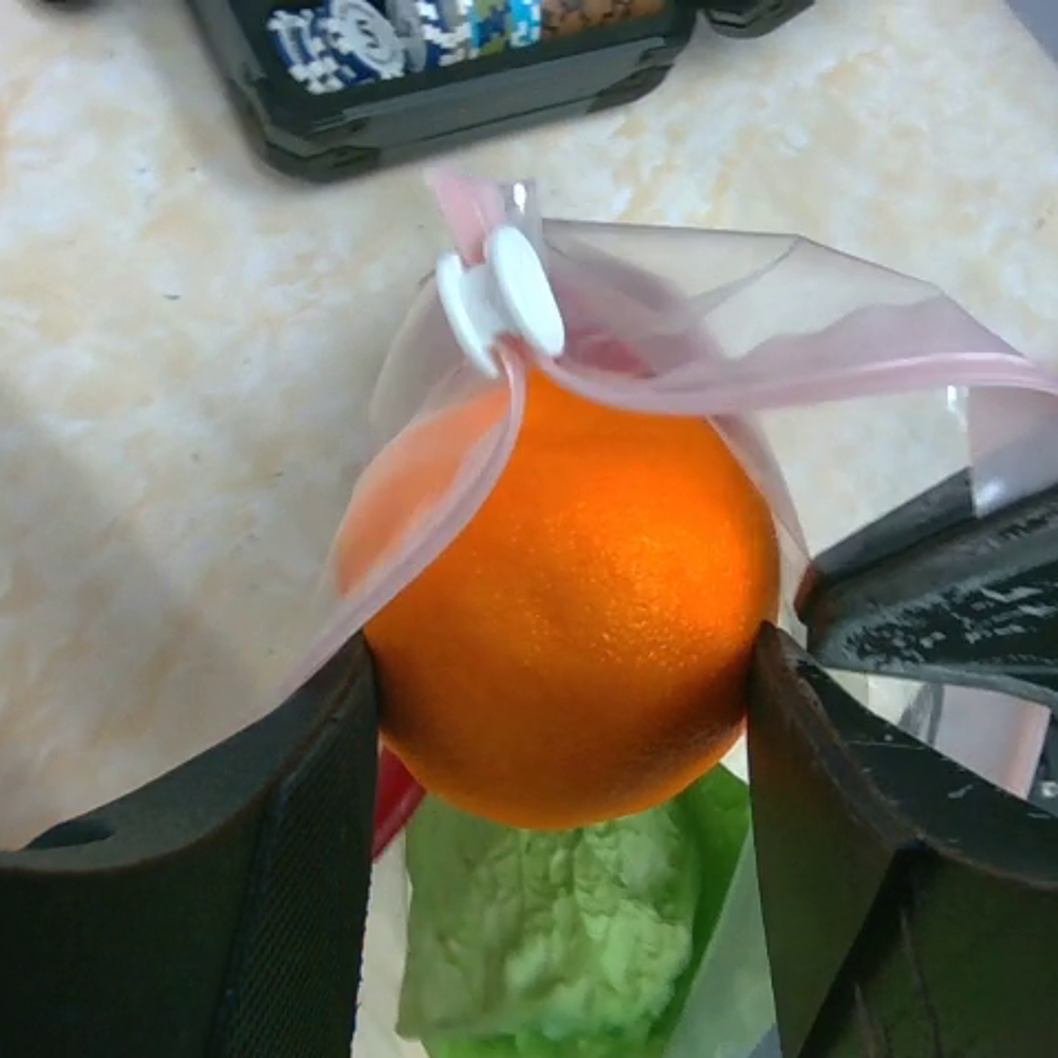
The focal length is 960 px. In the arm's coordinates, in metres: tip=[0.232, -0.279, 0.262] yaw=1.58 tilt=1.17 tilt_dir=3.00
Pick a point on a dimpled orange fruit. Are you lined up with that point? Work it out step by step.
Dimpled orange fruit: pixel (563, 640)
Going straight down, the gripper lands at: (575, 653)
Offset right in the image ≈ -0.009 m
Offset up in the image ≈ -0.002 m
Image right, in the arm's axes = (cos(yaw), sin(yaw)) = (cos(1.58), sin(1.58)) = (-0.009, 1.000)
Image up, in the arm's axes = (-sin(yaw), cos(yaw)) = (-1.000, -0.009)
Move = offset right × image right + offset up × image up = -0.009 × (-0.009, 1.000) + (-0.002) × (-1.000, -0.009) = (0.002, -0.009) m
New position = tip + move = (0.232, -0.279) + (0.002, -0.009) = (0.234, -0.288) m
Distance to move = √(0.002² + (-0.009)²) = 0.009 m
Lined up (within 0.02 m)? 0.009 < 0.02, so yes
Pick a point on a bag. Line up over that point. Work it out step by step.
Bag: pixel (750, 331)
Going straight down, the gripper lands at: (575, 653)
Offset right in the image ≈ 0.011 m
Offset up in the image ≈ 0.039 m
Image right, in the arm's axes = (cos(yaw), sin(yaw)) = (cos(1.58), sin(1.58)) = (-0.009, 1.000)
Image up, in the arm's axes = (-sin(yaw), cos(yaw)) = (-1.000, -0.009)
Move = offset right × image right + offset up × image up = 0.011 × (-0.009, 1.000) + 0.039 × (-1.000, -0.009) = (-0.039, 0.011) m
New position = tip + move = (0.232, -0.279) + (-0.039, 0.011) = (0.193, -0.268) m
Distance to move = √((-0.039)² + 0.011²) = 0.041 m
Lined up to begin with (within 0.02 m)? 0.041 ≥ 0.02, so no
